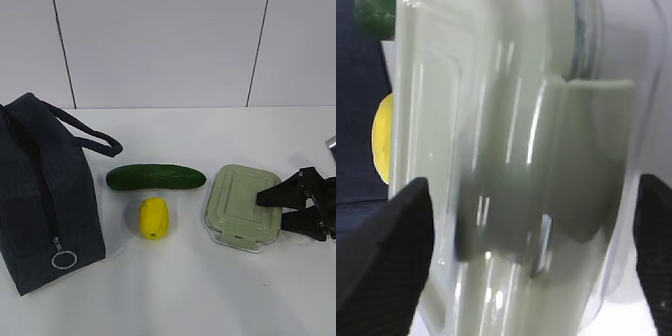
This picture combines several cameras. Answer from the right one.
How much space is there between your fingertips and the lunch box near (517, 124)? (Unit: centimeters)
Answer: 4
